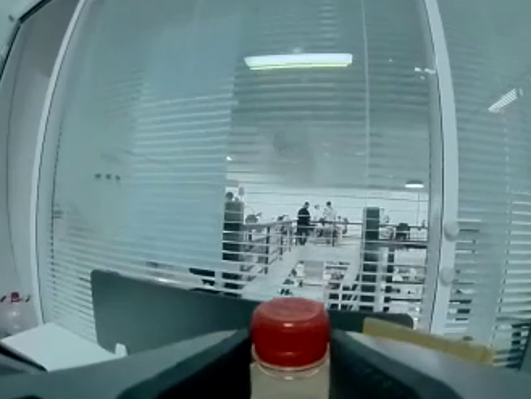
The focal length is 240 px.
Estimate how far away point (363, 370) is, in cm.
7.2
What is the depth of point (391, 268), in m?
0.512
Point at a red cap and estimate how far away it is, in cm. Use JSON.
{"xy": [289, 333], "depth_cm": 9.5}
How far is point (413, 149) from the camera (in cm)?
49.5
